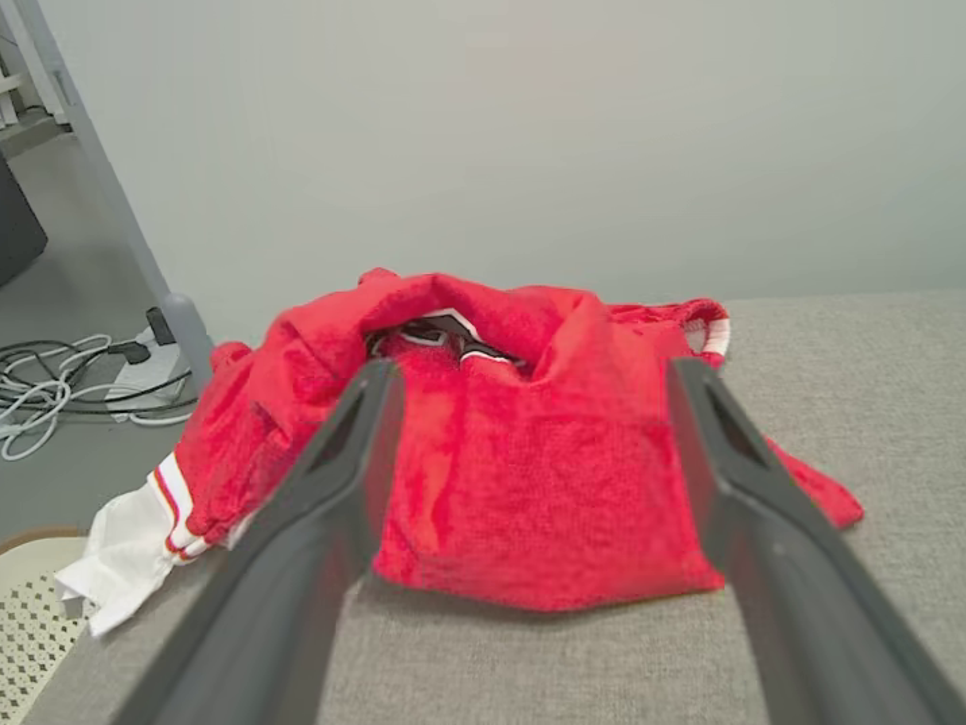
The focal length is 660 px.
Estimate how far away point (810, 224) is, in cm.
65.8
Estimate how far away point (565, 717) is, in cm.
20.5
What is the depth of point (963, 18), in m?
0.542
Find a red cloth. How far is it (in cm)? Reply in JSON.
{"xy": [536, 523], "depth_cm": 22.7}
